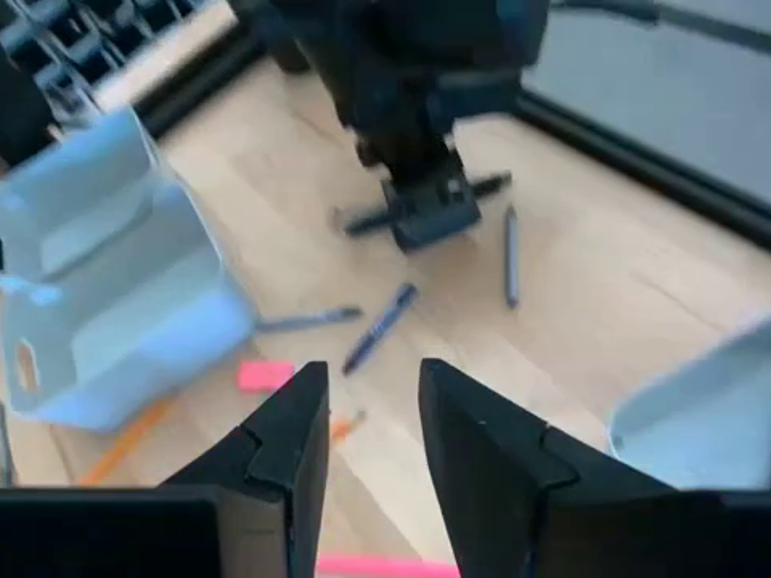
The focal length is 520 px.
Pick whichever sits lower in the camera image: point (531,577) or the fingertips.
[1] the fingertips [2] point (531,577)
2
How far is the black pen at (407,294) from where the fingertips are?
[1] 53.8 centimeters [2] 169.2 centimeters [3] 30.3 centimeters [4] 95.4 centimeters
3
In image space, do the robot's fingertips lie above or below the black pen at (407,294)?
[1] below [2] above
1
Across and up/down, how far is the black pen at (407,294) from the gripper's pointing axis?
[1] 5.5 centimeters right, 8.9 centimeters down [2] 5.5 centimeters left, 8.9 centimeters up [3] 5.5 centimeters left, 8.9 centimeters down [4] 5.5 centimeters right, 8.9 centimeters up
1
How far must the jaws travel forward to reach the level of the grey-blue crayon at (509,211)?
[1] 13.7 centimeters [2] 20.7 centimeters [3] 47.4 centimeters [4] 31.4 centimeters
4
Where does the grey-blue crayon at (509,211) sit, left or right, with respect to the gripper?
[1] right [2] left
1
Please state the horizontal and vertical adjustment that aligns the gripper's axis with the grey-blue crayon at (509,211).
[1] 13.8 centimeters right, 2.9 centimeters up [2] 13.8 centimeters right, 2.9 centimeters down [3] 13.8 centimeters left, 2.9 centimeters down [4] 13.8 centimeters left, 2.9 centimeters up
2
